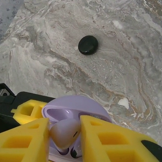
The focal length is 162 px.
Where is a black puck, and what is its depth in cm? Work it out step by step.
Pixel: (88, 44)
Endpoints: (77, 45), (97, 45)
Size in the image = 97 - 77 = 20 px
Physical size: about 4.8 cm
Distance from the camera = focal length * physical size / size in the image = 162 * 4.8 / 20 = 38.9 cm
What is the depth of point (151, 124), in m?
0.27
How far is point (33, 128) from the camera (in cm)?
7.8
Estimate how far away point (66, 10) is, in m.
0.49
